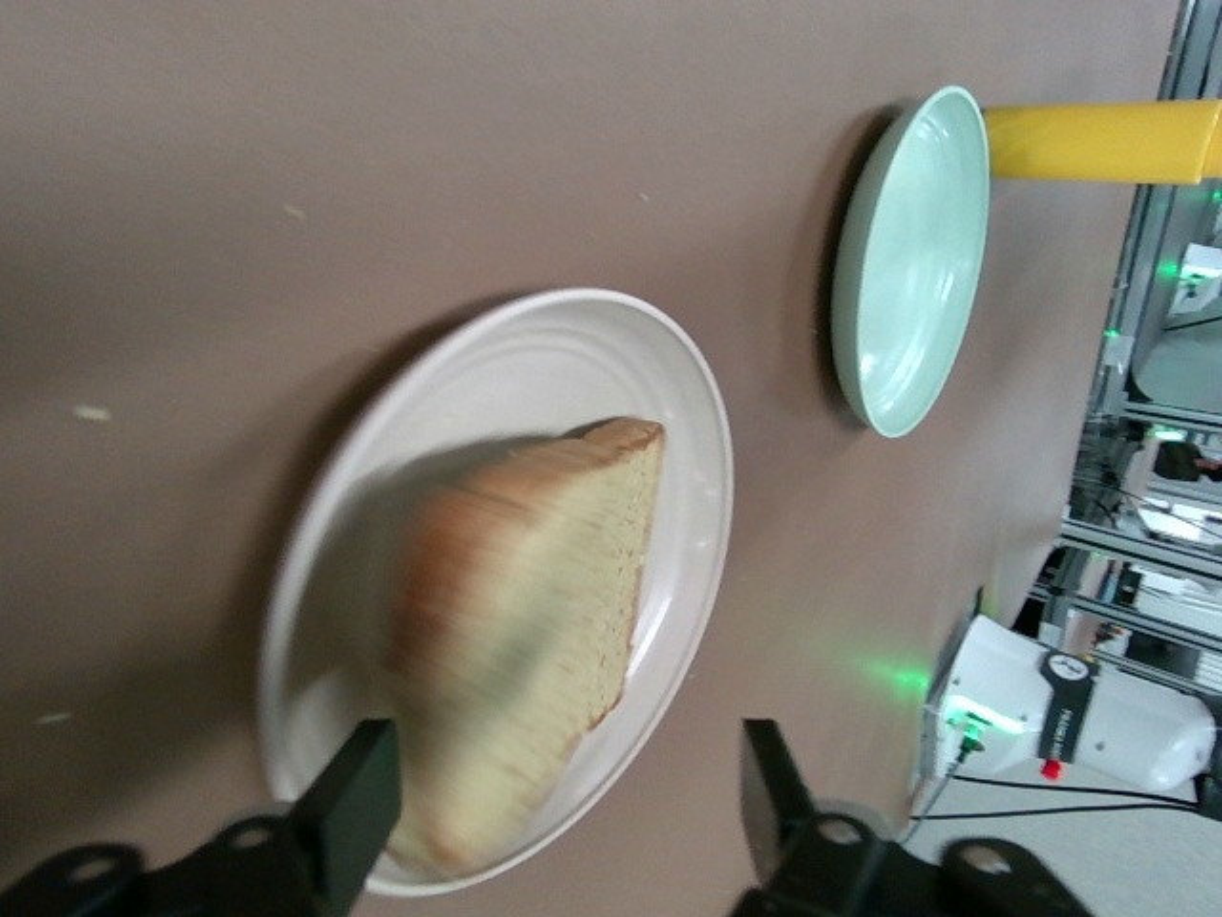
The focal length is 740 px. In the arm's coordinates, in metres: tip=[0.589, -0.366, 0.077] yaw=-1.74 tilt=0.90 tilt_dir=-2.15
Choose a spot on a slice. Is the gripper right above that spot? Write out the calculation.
Slice: at (516, 616)
Going straight down, the gripper lands at: (448, 666)
Error right in the picture ≈ 0.023 m
Error up in the picture ≈ 0.005 m
Picture right, in the arm's axes = (cos(yaw), sin(yaw)) = (cos(-1.74), sin(-1.74)) = (-0.168, -0.986)
Picture up, in the arm's axes = (-sin(yaw), cos(yaw)) = (0.986, -0.168)
Move = error right · picture right + error up · picture up = 0.023 · (-0.168, -0.986) + 0.005 · (0.986, -0.168) = (0.001, -0.024) m
New position = tip + move = (0.589, -0.366) + (0.001, -0.024) = (0.590, -0.390) m
Length of the move = √(0.001² + (-0.024)²) = 0.024 m
Lined up (within 0.02 m)? 0.024 ≥ 0.02, so no
